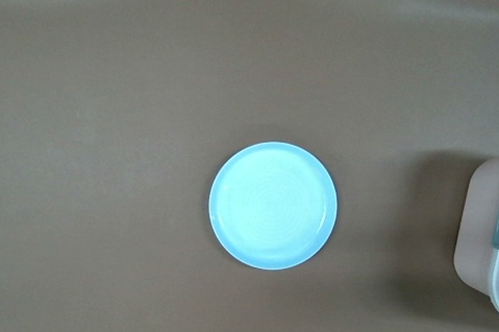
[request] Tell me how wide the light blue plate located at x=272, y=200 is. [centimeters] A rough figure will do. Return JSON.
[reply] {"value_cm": 19}
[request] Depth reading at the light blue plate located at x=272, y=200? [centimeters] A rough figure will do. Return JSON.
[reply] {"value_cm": 60}
